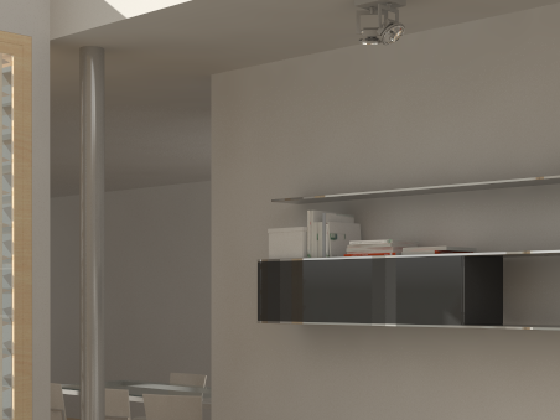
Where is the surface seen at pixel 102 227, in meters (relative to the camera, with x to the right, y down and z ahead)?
(-0.87, 0.09, 5.38)

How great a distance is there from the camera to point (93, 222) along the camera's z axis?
535cm

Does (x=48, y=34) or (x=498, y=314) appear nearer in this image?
(x=498, y=314)

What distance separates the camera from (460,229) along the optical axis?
195 inches

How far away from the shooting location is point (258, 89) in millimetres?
5867

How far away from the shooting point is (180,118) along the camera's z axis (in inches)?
299

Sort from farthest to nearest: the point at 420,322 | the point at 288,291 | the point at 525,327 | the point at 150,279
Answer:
the point at 150,279 → the point at 288,291 → the point at 420,322 → the point at 525,327

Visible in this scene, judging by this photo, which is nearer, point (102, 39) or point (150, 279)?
point (102, 39)

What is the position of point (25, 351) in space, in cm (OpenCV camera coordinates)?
(-119, 66, 508)

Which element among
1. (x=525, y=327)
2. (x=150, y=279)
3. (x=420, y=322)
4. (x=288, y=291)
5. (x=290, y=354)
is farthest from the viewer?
(x=150, y=279)

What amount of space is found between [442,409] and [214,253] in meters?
1.68

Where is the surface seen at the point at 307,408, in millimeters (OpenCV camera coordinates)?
(141, 1001, 5498)

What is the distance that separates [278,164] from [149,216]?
6748 millimetres

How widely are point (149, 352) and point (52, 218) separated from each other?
2446 mm

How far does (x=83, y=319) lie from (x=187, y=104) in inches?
84.5

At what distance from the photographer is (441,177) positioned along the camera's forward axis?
5031 mm

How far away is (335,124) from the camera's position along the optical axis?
5485mm

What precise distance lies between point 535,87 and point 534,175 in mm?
371

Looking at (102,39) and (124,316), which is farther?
(124,316)

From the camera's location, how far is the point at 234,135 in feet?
19.6

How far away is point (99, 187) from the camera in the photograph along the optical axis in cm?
538

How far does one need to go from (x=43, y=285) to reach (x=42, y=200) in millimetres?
405

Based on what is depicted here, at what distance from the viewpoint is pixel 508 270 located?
4.76 m
